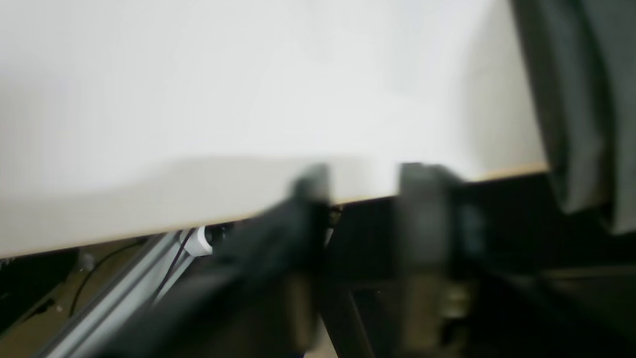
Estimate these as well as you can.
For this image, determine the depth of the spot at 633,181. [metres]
approx. 0.102 m
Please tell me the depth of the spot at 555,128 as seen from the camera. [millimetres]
approx. 109 mm
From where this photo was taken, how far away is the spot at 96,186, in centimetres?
approx. 18.3 cm
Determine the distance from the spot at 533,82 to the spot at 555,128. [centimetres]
approx. 1.4 cm
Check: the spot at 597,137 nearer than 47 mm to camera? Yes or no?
no
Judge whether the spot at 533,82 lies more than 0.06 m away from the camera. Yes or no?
yes
